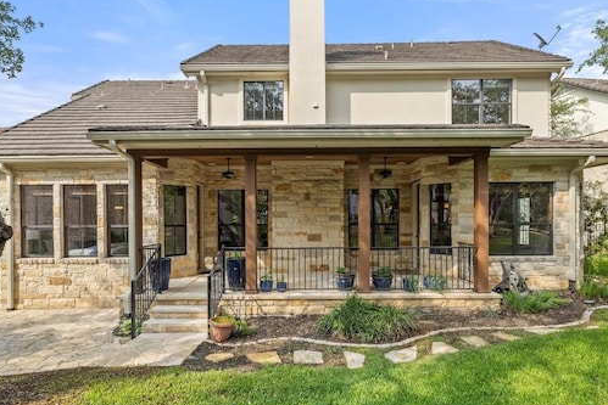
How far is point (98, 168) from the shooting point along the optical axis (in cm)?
809

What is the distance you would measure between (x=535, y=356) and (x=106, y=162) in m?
8.51

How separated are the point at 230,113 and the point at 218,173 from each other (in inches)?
64.6

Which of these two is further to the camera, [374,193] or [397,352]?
[374,193]

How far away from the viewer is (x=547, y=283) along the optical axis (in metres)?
7.99

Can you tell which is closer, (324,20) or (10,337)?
(10,337)

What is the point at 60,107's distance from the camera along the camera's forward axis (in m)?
10.0

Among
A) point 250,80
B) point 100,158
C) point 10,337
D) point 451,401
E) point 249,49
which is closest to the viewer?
point 451,401

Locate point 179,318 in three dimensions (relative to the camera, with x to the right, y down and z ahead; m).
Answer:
(-2.21, 2.07, 6.21)

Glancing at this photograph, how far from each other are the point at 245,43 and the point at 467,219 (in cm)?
868

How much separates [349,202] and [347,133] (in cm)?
387

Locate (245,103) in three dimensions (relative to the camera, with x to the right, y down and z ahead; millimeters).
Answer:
(-1496, -2510, 9297)

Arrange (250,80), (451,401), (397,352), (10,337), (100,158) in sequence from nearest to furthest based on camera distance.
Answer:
(451,401) < (397,352) < (10,337) < (100,158) < (250,80)

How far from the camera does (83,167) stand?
806 cm

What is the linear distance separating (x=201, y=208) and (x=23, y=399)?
6.36 meters

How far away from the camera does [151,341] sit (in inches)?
216

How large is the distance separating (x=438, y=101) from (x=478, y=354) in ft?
21.8

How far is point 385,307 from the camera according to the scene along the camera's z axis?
614 cm

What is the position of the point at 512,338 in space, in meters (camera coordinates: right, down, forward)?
(3.17, 2.08, 5.26)

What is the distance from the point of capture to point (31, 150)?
785 cm

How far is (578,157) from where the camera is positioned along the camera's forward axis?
7.80 m

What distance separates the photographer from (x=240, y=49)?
11046 millimetres

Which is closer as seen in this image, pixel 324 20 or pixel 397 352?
pixel 397 352
